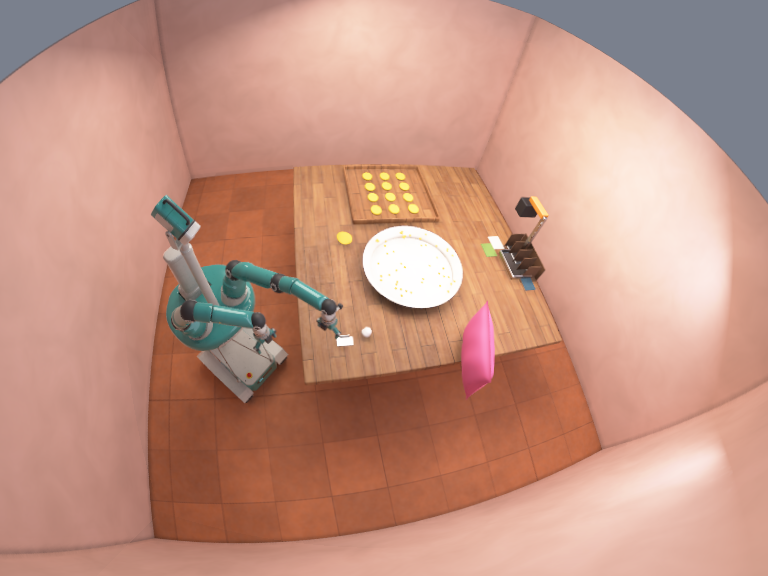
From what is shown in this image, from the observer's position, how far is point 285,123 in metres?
3.222

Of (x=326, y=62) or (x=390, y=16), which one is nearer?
(x=390, y=16)

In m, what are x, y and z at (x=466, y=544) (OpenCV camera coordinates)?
(0.350, 1.090, 1.081)

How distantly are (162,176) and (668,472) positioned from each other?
13.755 feet

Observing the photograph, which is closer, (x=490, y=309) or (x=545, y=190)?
(x=490, y=309)

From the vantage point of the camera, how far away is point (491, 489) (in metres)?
2.113

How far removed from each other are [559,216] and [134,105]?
395.7 centimetres

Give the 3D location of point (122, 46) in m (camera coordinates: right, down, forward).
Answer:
(-1.952, -1.803, 1.436)

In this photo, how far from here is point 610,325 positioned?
2350mm

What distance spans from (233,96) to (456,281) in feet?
9.429

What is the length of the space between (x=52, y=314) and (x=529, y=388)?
3.446m

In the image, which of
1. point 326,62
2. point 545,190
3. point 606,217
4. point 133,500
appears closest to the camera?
point 133,500

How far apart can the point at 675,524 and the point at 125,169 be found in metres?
3.426

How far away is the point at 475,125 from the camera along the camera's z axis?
12.094 ft

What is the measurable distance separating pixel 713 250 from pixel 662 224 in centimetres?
46.6

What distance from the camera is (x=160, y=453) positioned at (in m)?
1.869

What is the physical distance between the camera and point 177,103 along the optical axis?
8.601ft

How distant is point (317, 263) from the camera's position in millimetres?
2151

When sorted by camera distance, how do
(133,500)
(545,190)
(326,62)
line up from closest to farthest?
(133,500) → (326,62) → (545,190)

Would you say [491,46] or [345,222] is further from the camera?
[491,46]

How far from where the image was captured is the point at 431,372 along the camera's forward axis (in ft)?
8.550

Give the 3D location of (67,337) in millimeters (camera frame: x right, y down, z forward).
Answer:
(-1724, 270, 1201)

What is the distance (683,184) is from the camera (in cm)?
151.7
